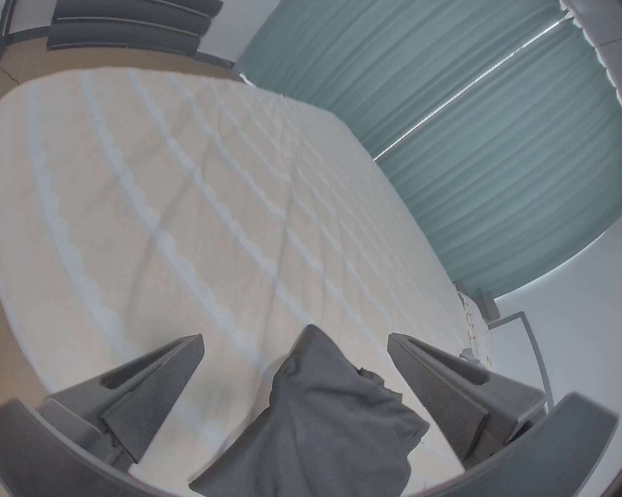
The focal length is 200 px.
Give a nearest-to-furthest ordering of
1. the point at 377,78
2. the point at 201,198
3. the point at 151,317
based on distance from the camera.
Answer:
the point at 151,317
the point at 201,198
the point at 377,78

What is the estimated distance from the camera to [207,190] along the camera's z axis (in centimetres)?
20.0

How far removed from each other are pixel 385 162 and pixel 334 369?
160.2 cm

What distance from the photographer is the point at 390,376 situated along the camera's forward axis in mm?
299

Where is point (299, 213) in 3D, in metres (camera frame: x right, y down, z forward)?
(-0.017, -0.055, 0.312)

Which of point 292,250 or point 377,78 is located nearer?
point 292,250

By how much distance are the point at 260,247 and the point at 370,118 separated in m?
1.591

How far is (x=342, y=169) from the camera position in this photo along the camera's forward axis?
58.8 cm

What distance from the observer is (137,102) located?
6.33 inches

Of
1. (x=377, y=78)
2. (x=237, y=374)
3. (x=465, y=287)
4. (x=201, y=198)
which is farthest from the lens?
(x=465, y=287)

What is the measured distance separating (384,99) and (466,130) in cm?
63.9

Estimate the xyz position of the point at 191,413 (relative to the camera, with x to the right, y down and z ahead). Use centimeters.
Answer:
(-8.4, 12.3, 10.7)

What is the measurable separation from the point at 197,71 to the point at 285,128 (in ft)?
4.592

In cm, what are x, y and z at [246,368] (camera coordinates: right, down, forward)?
(-5.4, 10.5, 15.4)

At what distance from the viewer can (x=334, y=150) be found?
0.638 meters

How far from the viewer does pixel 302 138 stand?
480 mm

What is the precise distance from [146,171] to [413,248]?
889 millimetres

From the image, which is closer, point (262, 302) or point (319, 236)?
point (262, 302)

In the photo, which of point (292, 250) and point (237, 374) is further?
point (292, 250)

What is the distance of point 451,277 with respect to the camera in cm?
165.3

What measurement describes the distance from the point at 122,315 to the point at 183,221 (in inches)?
3.90

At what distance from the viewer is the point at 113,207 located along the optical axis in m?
0.120

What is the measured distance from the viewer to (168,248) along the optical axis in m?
0.146
